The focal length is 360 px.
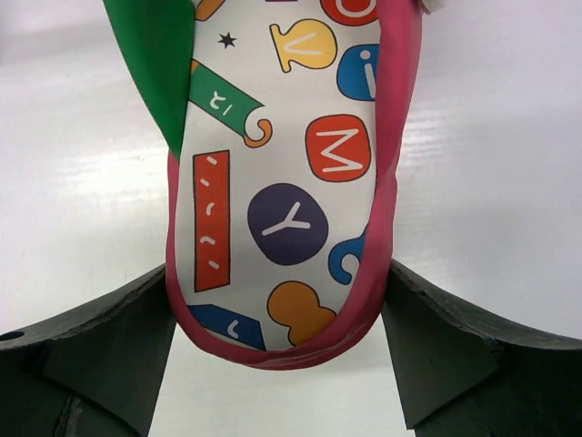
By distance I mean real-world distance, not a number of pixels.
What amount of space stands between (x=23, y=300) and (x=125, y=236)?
0.076 meters

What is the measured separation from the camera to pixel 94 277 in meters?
0.200

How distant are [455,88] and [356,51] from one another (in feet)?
0.287

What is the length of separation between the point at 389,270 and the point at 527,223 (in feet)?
0.330

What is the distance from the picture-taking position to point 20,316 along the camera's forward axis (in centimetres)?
20.7

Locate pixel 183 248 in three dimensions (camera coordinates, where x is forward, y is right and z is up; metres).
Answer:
(0.112, -0.034, -0.009)

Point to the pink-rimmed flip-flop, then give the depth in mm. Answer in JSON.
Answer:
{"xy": [291, 228], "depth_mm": 109}

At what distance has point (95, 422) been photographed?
83 millimetres

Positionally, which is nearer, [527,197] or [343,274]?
[343,274]

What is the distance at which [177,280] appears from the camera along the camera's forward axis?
113 millimetres

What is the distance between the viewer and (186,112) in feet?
0.372

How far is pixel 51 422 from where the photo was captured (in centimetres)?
7.0

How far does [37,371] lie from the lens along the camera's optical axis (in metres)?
0.064

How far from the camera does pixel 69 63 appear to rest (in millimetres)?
183

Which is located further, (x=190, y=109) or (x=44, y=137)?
(x=44, y=137)

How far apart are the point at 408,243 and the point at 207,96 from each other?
125 millimetres

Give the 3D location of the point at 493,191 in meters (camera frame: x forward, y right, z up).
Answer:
(0.180, 0.101, 0.015)
